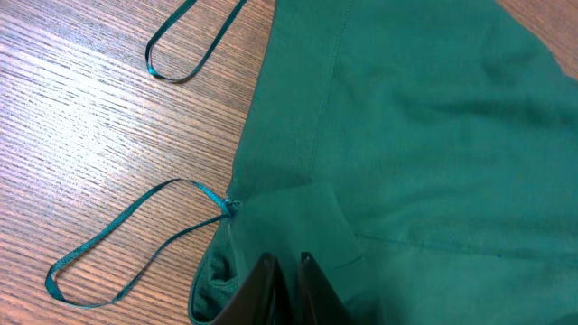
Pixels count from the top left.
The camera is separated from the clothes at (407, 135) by 7 in.
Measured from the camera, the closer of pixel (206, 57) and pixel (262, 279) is pixel (262, 279).
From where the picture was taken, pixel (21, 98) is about 5 in away.
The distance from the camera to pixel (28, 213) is 5 in.
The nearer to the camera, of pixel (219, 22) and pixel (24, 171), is pixel (24, 171).
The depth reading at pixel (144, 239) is 6 in.
